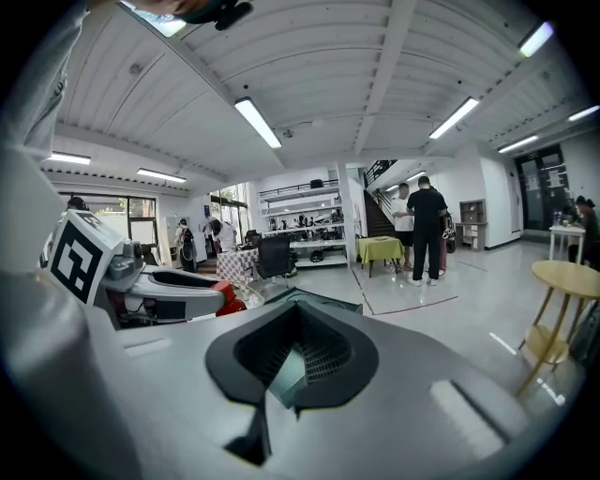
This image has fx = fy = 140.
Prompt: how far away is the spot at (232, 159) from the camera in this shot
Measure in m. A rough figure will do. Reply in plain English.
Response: 3.1m from the camera.

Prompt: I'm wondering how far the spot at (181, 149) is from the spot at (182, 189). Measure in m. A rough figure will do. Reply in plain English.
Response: Roughly 2.6m in a straight line.

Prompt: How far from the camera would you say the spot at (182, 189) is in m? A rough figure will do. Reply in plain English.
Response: The camera is 4.1m from the spot at (182, 189).

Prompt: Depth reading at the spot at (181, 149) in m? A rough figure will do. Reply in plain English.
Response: About 2.1m from the camera.

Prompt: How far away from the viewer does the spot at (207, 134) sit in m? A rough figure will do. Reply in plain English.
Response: Roughly 2.0m.

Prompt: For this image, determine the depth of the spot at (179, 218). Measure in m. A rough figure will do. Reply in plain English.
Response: Roughly 3.7m.

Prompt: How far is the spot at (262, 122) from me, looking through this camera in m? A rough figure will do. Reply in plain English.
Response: I'd say 1.6m.

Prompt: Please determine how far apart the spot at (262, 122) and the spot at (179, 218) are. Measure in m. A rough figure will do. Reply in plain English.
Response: Straight line: 4.1m.

